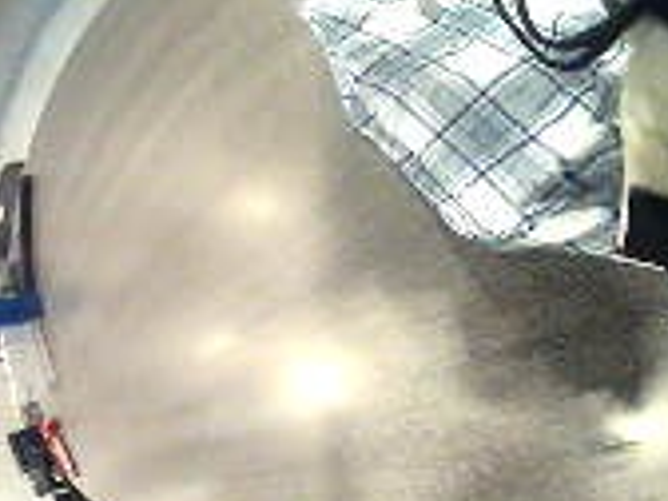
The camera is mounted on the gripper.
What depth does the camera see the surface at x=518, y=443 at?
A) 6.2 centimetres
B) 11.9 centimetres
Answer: B)
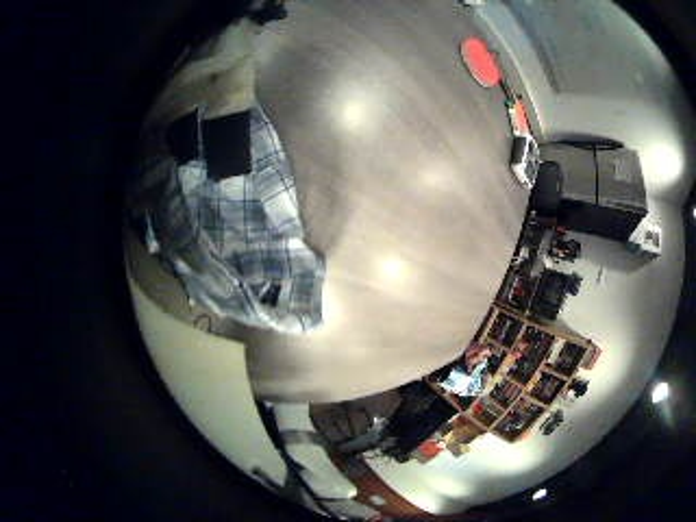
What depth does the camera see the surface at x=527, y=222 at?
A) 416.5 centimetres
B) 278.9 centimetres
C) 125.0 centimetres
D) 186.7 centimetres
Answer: D)
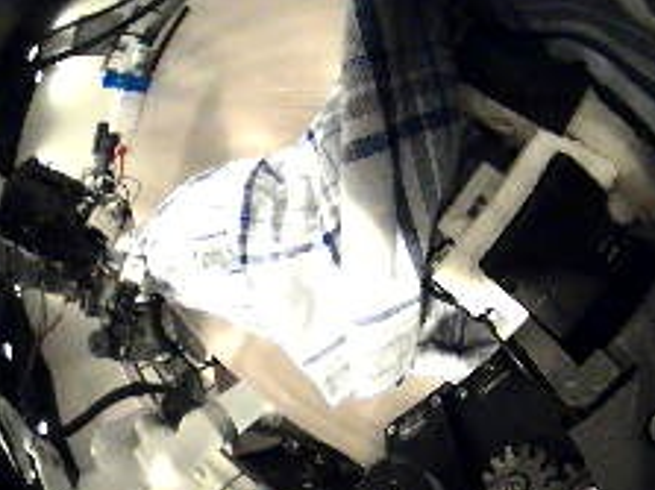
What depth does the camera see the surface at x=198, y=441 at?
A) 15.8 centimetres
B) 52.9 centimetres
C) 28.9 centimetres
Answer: C)
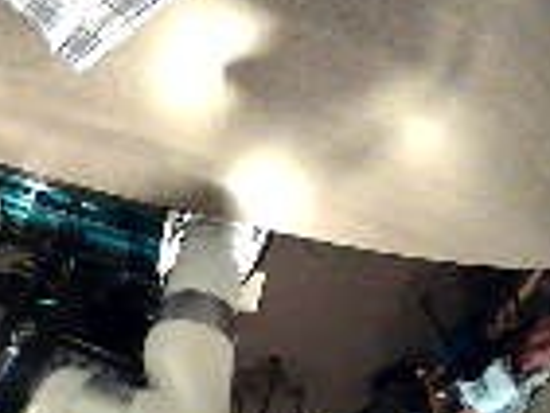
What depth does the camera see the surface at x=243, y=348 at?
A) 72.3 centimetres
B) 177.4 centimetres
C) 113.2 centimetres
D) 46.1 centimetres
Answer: B)
